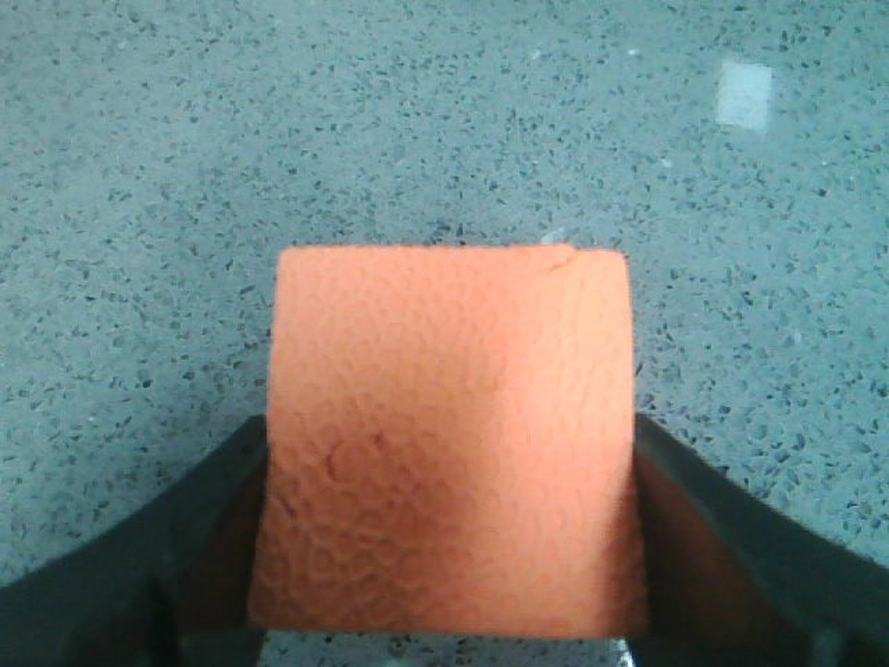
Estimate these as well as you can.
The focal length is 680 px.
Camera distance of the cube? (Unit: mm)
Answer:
103mm.
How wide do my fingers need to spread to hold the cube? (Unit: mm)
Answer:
55mm.
